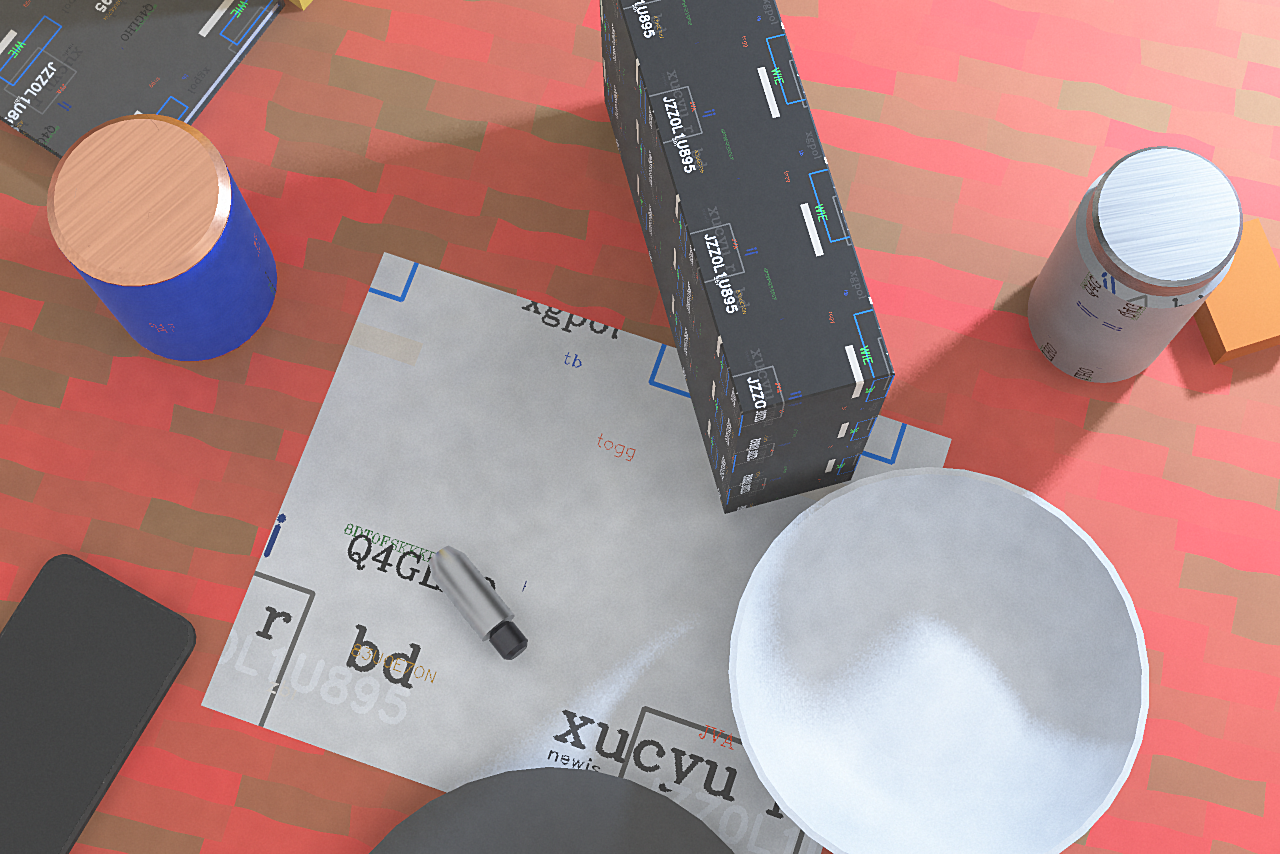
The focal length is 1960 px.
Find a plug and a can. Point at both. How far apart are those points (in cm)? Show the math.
Plug: pixel (477, 601), depth ≈ 83.3 cm
Can: pixel (163, 236), depth ≈ 78.0 cm
Difference across the image ≈ 19.2 cm
Depth difference = 83.3 − 78.0 = 5.3 cm
Straight-line distance = √(difference across the image² + depth difference²) = √(19.2² + 5.3²) = 19.9 cm
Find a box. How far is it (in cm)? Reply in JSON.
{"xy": [745, 242], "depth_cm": 72.2}
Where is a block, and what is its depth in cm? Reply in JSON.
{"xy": [1244, 301], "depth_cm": 86.6}
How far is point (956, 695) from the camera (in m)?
0.836
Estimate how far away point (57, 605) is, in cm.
84.4
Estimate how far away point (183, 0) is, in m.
0.917
